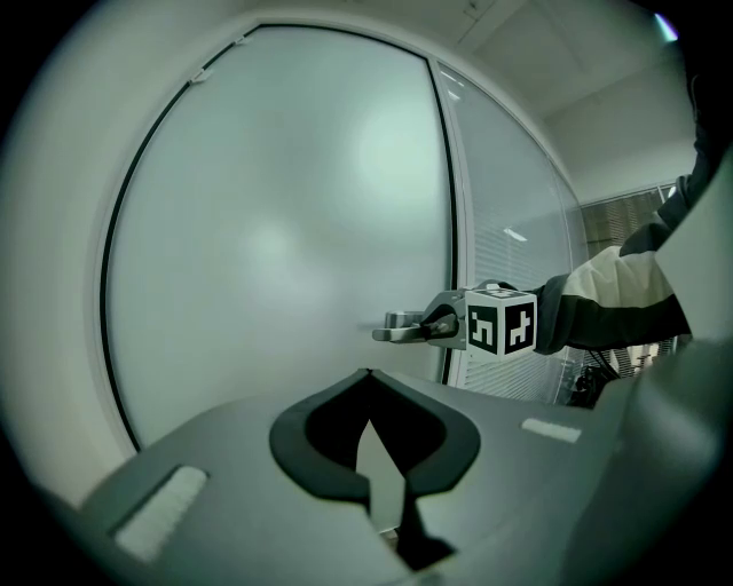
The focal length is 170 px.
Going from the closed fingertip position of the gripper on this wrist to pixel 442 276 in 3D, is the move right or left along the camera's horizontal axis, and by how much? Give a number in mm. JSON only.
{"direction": "right", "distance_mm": 172}

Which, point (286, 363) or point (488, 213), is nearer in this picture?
point (286, 363)

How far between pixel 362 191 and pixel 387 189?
2.40 inches

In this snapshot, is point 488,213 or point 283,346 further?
point 488,213

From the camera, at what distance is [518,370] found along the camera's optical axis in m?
0.49

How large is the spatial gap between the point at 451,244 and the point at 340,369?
0.39 meters

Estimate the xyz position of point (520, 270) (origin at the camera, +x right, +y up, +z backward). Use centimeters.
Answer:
(52.5, 7.2, -47.9)

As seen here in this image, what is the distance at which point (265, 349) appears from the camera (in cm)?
27.9

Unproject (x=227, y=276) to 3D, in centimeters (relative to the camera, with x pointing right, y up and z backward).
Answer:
(-25.0, 2.7, -25.8)

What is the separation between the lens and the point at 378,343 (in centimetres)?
34.4

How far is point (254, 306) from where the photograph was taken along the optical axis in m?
0.27

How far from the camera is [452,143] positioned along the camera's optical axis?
0.38 metres

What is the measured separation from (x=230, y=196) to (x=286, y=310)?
251 mm

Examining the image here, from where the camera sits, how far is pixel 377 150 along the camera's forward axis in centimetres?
34.7

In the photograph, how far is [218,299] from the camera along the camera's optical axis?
252 millimetres

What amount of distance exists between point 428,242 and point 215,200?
0.46 m

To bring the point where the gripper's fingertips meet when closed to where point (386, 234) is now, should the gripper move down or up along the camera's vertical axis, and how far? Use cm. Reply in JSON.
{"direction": "up", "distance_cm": 17.4}

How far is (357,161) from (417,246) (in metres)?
0.23

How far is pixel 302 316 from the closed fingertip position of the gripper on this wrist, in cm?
22.8

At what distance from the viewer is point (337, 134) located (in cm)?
31.9

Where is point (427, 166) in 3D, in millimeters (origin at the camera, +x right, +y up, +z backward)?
(160, 335, -389)

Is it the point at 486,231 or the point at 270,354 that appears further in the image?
the point at 486,231

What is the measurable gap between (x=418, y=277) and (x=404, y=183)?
22.7 cm

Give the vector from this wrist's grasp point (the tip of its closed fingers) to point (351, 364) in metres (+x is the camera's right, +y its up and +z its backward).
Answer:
(-0.041, -0.092, -0.217)

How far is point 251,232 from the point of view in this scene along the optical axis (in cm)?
27.1
